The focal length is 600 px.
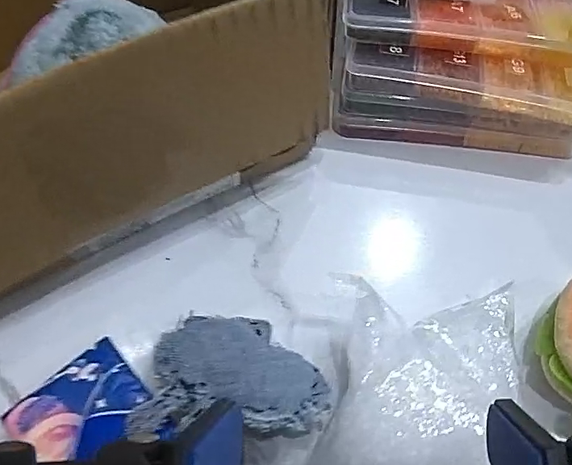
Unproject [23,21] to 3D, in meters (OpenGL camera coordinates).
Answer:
(-0.152, 0.120, -0.305)

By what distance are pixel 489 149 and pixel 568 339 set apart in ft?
0.421

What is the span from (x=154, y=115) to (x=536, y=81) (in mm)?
177

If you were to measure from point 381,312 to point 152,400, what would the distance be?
8.6cm

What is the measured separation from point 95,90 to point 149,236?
0.088m

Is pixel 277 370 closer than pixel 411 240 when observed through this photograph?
Yes

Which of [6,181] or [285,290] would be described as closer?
[6,181]

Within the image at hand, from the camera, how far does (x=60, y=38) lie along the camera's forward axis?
0.716 feet

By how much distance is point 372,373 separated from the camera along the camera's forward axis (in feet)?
0.646

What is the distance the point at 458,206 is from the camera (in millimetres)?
273

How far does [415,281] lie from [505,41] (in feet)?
0.404

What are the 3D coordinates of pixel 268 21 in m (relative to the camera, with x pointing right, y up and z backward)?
(-0.008, 0.076, -0.207)

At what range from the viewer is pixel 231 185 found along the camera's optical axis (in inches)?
10.61

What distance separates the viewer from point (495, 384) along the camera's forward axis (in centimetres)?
19.3

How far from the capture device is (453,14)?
10.59 inches

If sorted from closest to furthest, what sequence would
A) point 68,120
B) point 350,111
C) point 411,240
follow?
point 68,120 → point 411,240 → point 350,111

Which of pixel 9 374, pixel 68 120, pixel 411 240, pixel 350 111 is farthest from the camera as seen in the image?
pixel 350 111

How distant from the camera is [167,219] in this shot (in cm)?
26.9

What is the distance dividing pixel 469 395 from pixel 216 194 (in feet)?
0.482

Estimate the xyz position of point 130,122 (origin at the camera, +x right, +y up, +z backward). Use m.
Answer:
(-0.056, 0.039, -0.207)

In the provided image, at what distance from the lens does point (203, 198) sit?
0.276 metres

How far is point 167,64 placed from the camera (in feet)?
0.653

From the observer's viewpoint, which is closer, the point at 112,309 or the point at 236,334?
the point at 236,334
